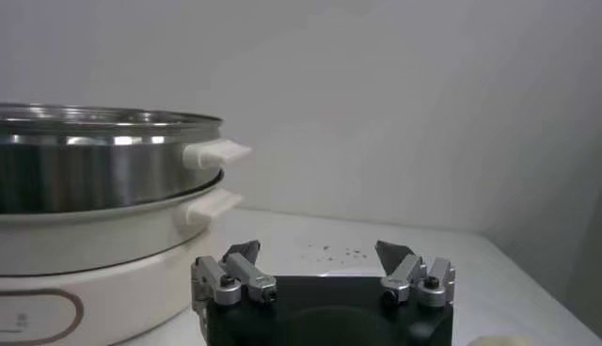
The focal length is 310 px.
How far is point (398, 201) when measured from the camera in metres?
0.656

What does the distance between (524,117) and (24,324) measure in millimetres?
760

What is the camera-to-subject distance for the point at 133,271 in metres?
0.282

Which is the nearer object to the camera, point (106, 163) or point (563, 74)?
point (106, 163)

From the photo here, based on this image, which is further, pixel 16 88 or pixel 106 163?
pixel 16 88

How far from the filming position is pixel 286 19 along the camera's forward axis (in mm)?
619

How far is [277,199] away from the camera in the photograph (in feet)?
2.291

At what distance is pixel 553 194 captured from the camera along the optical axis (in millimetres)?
601

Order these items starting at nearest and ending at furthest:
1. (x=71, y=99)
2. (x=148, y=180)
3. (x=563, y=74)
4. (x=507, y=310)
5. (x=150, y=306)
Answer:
(x=148, y=180)
(x=150, y=306)
(x=507, y=310)
(x=563, y=74)
(x=71, y=99)

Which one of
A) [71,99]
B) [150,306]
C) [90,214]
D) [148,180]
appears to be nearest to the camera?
[90,214]

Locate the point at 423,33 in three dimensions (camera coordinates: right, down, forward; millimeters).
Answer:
(224, -265, 576)

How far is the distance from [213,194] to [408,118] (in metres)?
0.428

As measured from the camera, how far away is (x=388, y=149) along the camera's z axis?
2.081 feet

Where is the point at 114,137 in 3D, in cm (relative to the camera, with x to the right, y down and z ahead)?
(-15.6, -3.0, 25.1)

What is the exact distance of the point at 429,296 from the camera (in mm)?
145

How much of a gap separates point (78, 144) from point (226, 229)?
38.7 centimetres

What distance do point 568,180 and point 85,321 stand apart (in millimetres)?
783

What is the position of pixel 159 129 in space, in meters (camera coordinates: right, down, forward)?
(-0.131, -0.041, 0.277)

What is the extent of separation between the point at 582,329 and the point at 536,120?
359 millimetres

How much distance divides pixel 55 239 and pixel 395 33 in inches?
23.53

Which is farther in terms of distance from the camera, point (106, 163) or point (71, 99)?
point (71, 99)

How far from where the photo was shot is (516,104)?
57.6cm

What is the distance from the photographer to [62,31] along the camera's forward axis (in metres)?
0.696
